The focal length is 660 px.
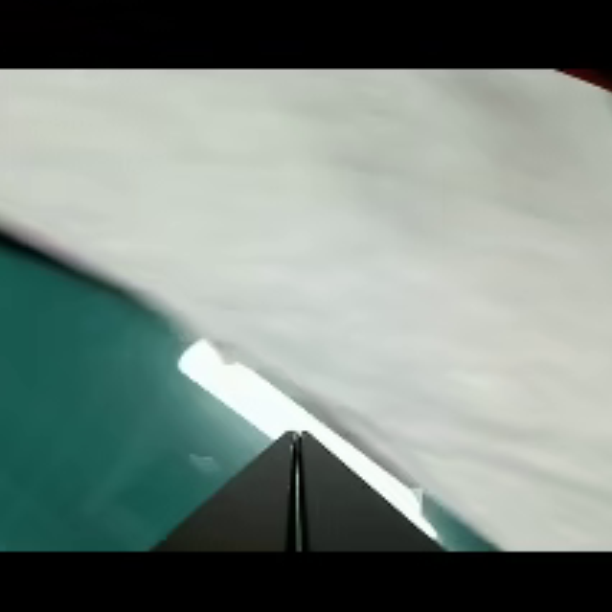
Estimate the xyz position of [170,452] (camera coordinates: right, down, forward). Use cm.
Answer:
(-8.7, 9.4, 41.5)

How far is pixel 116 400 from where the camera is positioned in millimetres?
413

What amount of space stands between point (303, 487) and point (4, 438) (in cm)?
35.5

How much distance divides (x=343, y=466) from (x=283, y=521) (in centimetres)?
2.0

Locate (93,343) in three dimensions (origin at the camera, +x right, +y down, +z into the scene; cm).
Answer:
(-13.4, 2.3, 40.6)

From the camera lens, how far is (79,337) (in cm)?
40.7

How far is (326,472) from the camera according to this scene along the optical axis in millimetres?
136

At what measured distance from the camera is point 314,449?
0.151 m

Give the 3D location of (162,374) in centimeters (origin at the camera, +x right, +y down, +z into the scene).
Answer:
(-9.0, 4.3, 40.5)

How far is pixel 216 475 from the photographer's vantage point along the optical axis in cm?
41.3

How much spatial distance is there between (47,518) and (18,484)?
3.1 centimetres

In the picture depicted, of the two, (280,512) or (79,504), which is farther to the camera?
(79,504)

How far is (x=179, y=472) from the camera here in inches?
16.39

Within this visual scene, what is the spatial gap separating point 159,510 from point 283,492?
1.059ft

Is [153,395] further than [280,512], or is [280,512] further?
[153,395]

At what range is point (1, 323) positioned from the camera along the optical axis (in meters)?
0.410

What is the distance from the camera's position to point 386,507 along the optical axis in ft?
0.394

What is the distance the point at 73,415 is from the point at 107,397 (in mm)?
28

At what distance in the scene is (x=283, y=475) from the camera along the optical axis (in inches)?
5.34

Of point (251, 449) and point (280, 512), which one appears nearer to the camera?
point (280, 512)

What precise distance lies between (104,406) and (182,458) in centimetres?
6.0
